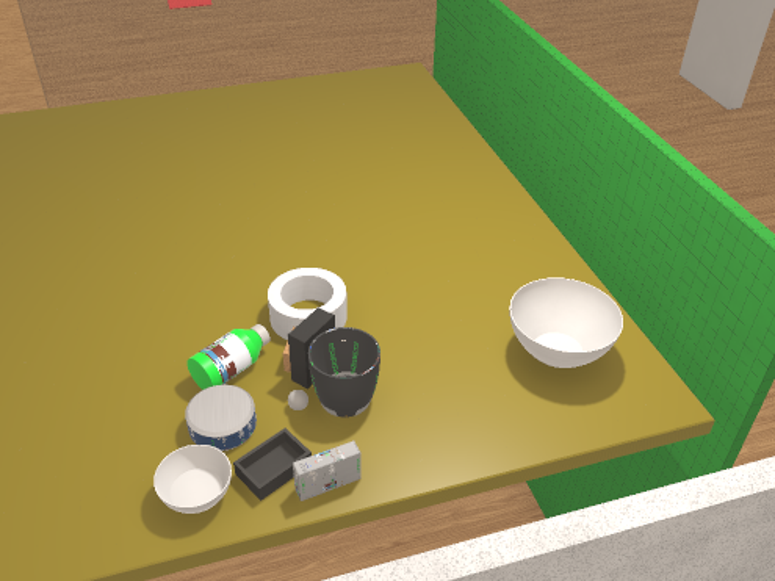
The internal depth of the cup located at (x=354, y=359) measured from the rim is 7.6 cm.
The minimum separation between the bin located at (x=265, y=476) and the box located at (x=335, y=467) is 1.4 cm.
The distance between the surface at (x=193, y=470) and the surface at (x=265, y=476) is 8.7 cm.
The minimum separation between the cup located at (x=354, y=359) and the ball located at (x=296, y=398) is 1.2 cm.
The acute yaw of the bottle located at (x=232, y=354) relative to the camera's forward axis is 41 degrees.
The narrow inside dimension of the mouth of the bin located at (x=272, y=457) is 4.2 cm.
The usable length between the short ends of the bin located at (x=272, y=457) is 6.8 cm.
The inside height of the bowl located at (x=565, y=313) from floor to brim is 6.8 cm.
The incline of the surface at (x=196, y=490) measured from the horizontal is 0 degrees.
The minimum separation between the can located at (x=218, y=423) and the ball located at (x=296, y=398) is 4.3 cm.
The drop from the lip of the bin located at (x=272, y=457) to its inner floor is 1.8 cm.
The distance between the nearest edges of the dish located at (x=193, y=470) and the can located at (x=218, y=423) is 1.5 cm.
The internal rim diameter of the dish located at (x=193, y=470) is 8.5 cm.
